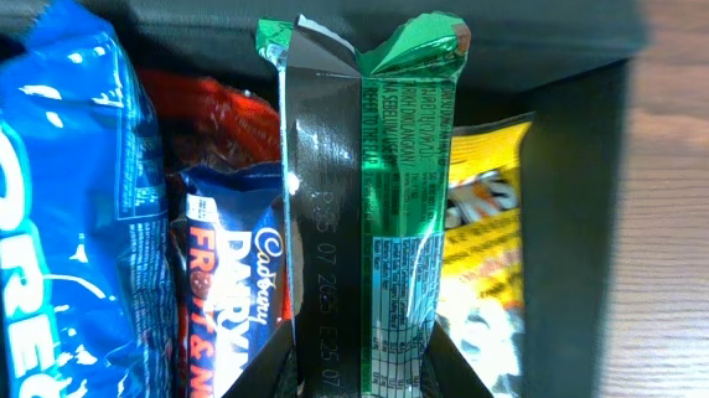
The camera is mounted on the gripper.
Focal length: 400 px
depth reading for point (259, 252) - 12.9 cm
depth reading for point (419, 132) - 6.9 cm
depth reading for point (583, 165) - 14.8 cm
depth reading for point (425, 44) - 6.8 cm
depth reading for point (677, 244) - 22.0 cm
